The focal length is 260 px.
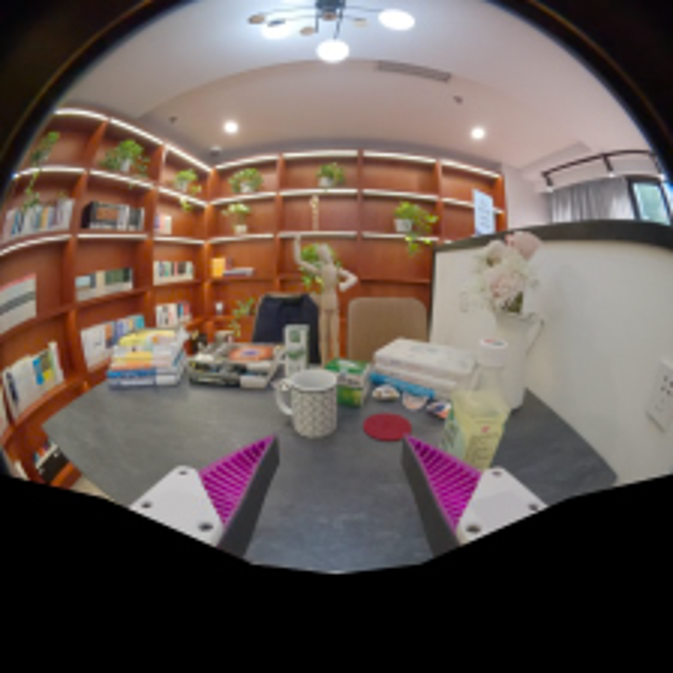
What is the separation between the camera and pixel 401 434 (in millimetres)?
426

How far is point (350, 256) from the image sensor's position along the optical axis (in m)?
2.488

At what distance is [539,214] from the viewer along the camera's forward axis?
2.039 meters

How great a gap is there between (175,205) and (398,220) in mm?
2214

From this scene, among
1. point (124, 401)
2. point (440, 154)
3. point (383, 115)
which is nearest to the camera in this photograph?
point (124, 401)

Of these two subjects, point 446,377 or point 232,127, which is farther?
point 232,127

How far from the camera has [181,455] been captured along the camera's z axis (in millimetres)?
333

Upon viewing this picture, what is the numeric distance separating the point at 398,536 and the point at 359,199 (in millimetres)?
2493

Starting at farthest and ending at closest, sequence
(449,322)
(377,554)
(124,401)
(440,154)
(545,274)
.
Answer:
(440,154)
(449,322)
(545,274)
(124,401)
(377,554)

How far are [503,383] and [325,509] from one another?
42.0 cm

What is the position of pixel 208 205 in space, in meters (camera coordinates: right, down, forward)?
(-1.369, -1.367, 2.285)

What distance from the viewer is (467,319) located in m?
1.005

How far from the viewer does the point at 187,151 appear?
5.637ft

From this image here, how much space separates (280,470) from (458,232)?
2.732m

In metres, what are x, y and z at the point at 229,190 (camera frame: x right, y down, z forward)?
(-1.193, -1.588, 2.393)

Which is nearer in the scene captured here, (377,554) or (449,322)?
(377,554)

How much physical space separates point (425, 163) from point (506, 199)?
3.101 feet

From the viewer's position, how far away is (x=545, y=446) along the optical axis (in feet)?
1.082

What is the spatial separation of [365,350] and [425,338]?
0.319m

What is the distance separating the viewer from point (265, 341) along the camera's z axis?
1236mm

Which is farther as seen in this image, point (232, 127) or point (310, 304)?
point (232, 127)

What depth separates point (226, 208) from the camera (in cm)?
245.1

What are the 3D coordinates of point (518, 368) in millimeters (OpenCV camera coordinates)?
(375, 69, 448)
